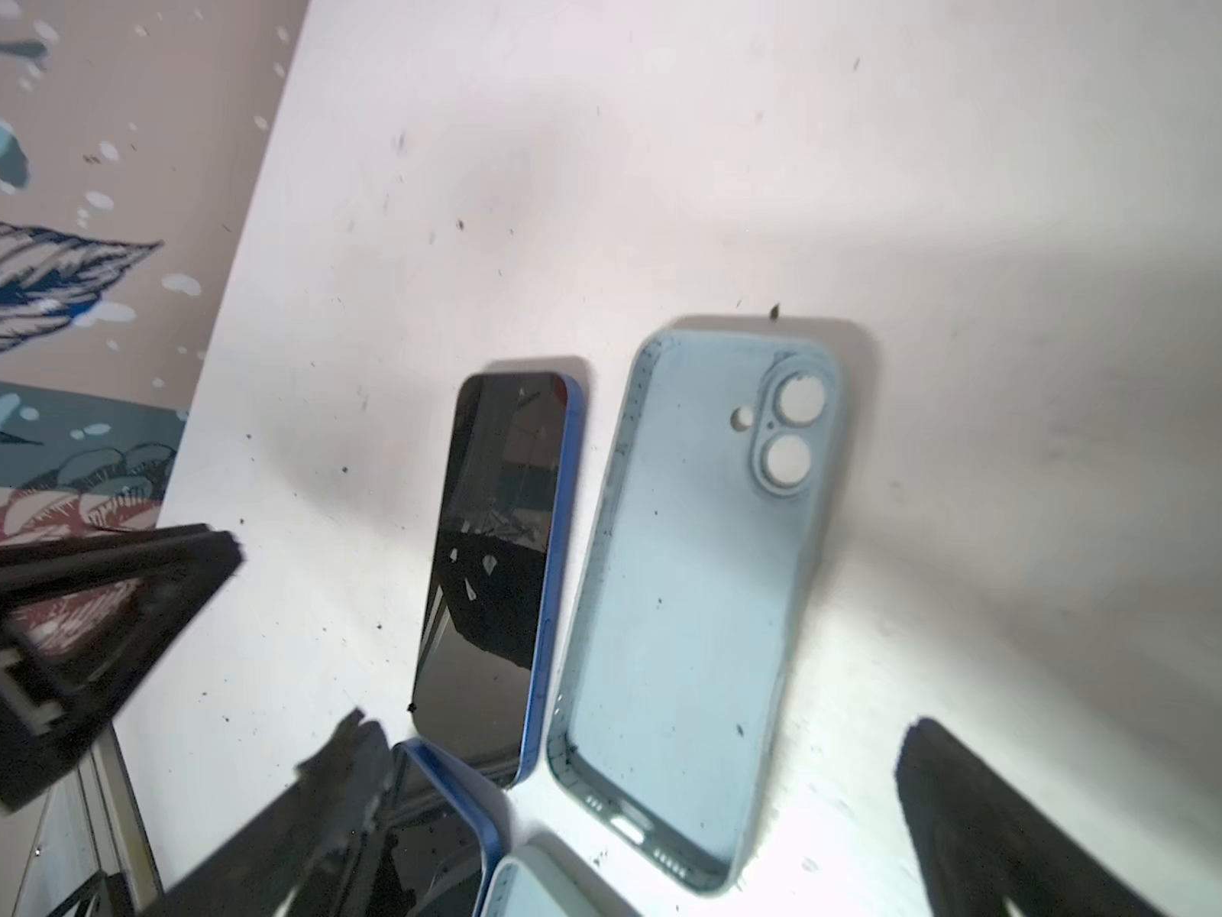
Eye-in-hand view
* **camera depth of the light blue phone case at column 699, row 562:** 16.6 cm
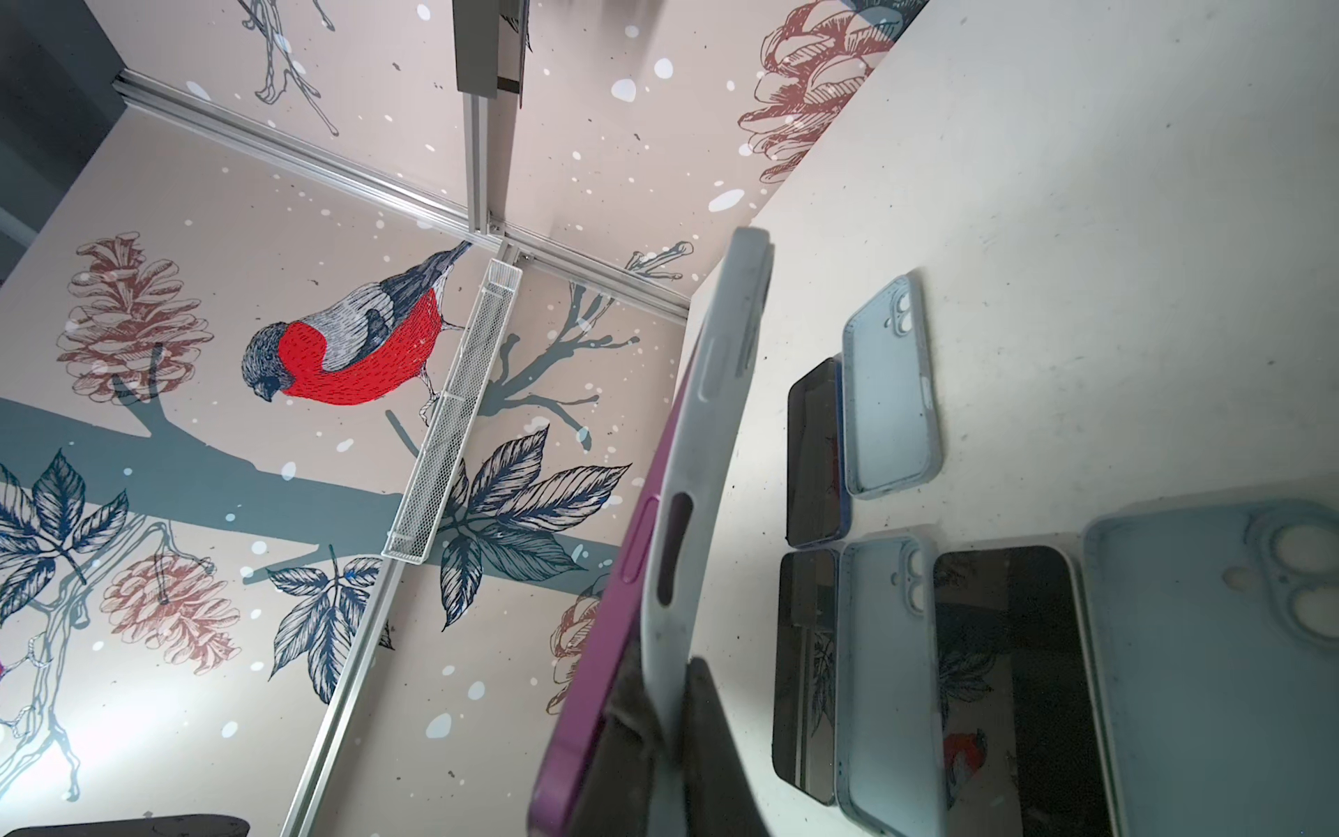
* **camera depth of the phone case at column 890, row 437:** 33.0 cm
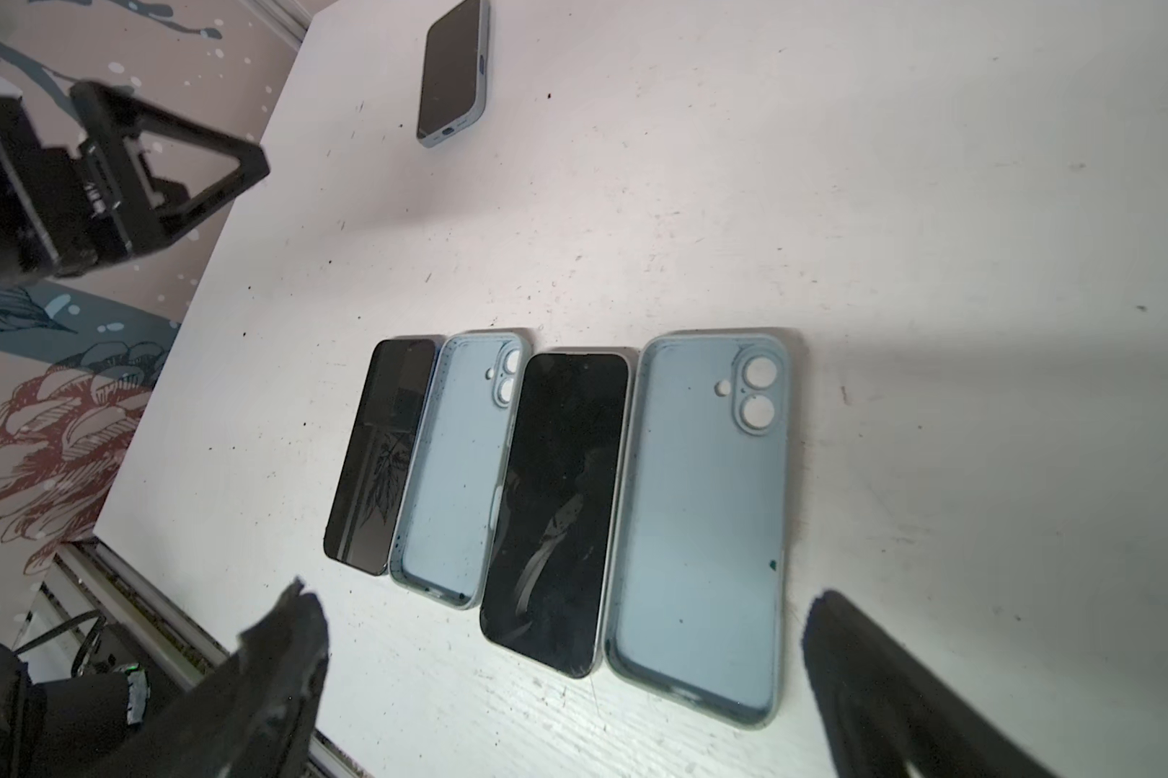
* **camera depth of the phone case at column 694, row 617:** 21.2 cm
